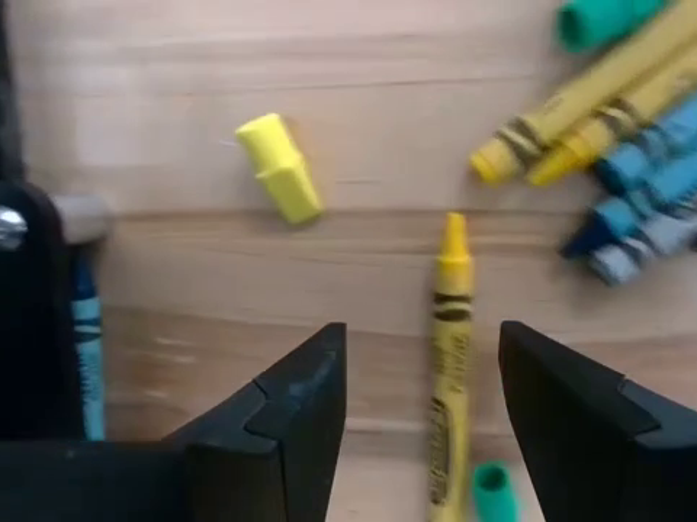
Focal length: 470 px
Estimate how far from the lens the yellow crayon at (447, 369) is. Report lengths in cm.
10.9 cm
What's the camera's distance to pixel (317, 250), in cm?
11.6 cm
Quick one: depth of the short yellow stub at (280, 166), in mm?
107 mm
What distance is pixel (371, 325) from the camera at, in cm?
11.8 cm
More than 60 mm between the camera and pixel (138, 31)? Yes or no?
yes
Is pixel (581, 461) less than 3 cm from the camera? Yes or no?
no
